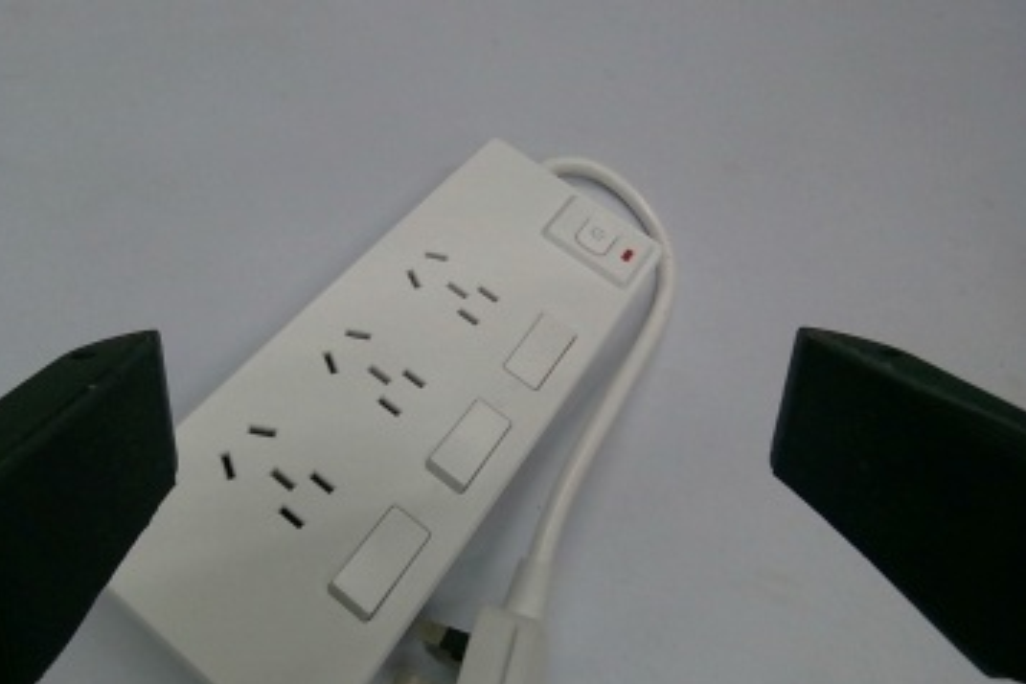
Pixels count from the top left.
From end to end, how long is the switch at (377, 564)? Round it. Approximately 1 inch.
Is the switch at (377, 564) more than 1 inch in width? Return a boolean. False
